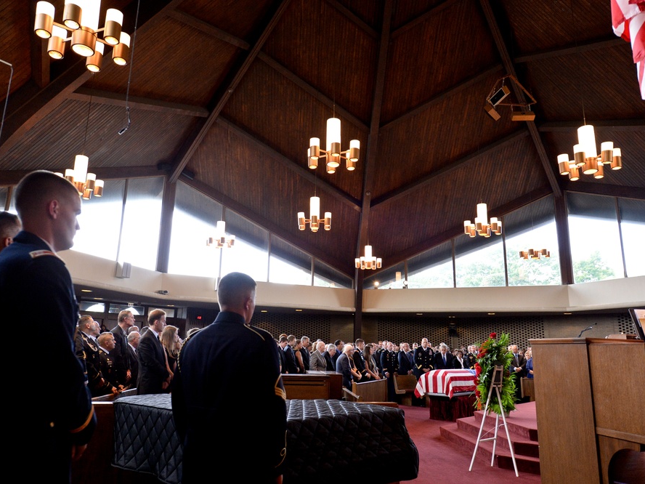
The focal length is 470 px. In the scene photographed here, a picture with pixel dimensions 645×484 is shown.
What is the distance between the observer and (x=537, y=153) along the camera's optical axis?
12311 mm

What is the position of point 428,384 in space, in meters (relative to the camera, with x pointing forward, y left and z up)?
(8.80, -1.99, -2.69)

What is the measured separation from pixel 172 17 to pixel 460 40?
554cm

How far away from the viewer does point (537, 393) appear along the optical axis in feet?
10.4

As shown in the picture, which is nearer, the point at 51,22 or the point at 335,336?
the point at 51,22

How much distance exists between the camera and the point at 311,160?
6920 millimetres

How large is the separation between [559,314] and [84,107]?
1320cm

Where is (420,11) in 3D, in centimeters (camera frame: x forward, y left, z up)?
(876, -184, 431)

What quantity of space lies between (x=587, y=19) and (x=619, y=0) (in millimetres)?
7312

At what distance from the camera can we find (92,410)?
1352mm

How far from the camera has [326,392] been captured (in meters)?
4.29

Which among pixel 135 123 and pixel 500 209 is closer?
pixel 135 123

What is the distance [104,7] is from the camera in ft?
20.6

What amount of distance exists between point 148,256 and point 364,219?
18.6 ft

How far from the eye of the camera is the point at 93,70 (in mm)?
4377

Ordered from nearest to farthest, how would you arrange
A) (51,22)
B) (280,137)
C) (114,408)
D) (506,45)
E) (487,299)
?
(114,408) → (51,22) → (506,45) → (280,137) → (487,299)

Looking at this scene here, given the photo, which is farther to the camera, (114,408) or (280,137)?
(280,137)

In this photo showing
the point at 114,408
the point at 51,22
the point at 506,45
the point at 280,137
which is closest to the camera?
the point at 114,408

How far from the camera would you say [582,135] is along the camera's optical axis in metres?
6.58

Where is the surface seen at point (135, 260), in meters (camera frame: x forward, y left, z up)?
(11.22, 4.54, -0.45)

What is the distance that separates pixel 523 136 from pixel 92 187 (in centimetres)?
982

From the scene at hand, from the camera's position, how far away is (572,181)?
13195 mm

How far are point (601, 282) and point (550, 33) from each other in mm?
6734
